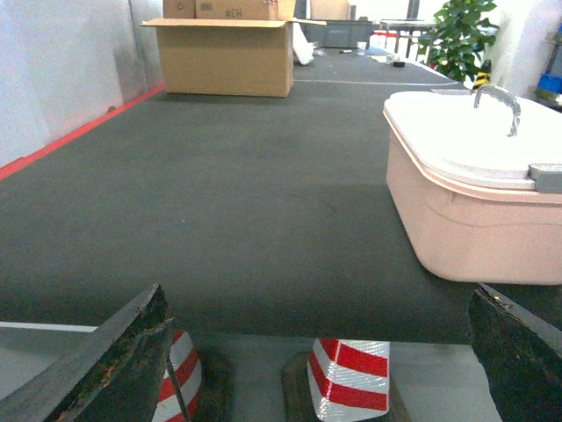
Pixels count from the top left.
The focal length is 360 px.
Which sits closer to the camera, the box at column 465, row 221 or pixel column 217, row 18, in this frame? The box at column 465, row 221
